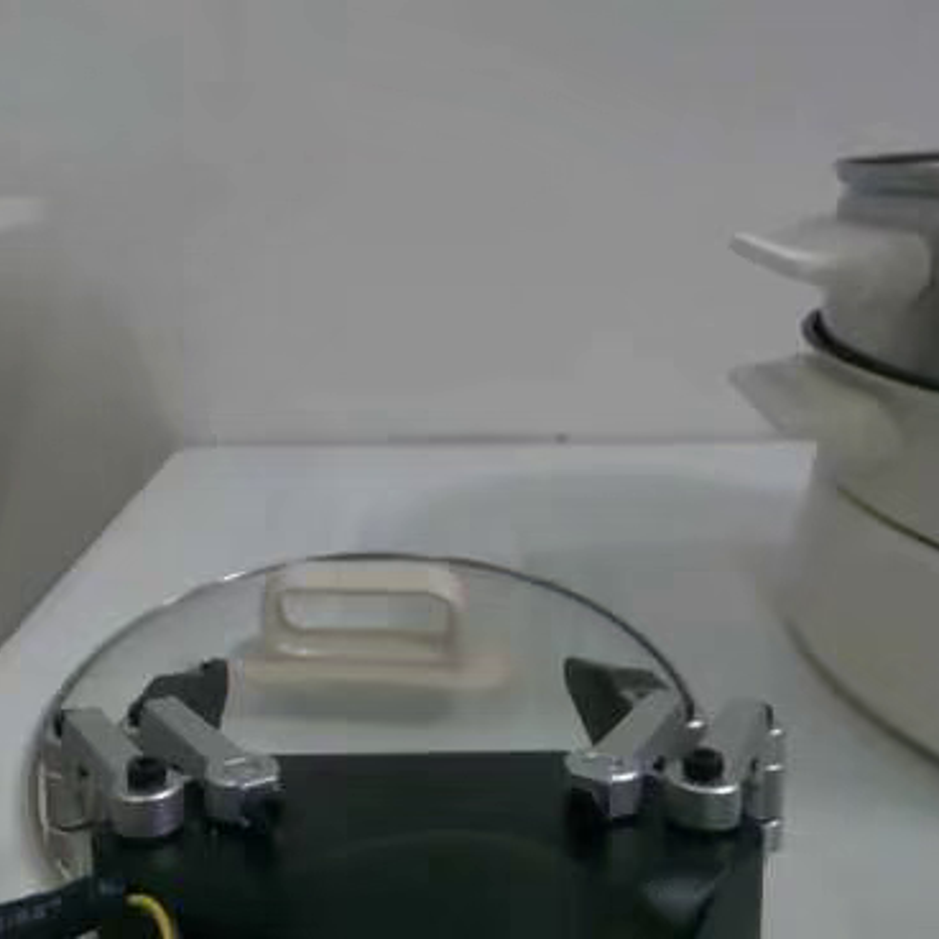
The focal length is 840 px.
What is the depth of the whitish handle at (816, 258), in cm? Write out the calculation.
True size ~ 7.3 cm
Edge pixels: (733, 242), (926, 280)
Apparent size = sqrt((926 - 733)**2 + (280 - 242)**2) = 197 px
Distance = focal length * true size / apparent size = 840 * 7.3 / 197 = 31.1 cm
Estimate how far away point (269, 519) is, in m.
0.580
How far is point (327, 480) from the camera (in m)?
0.640
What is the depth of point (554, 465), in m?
0.649
